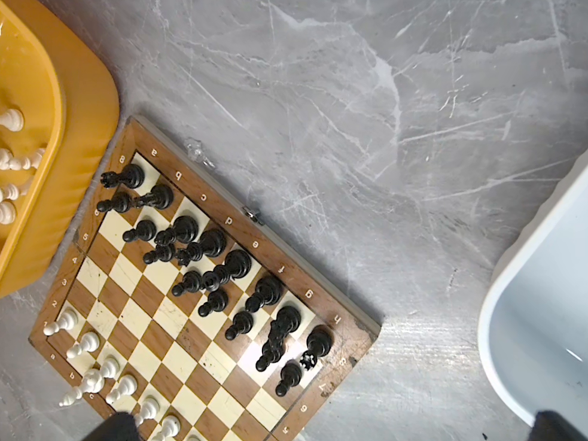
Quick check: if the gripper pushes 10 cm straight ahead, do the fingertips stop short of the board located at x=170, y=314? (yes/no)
yes
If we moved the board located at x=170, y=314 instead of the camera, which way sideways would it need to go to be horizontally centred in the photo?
right
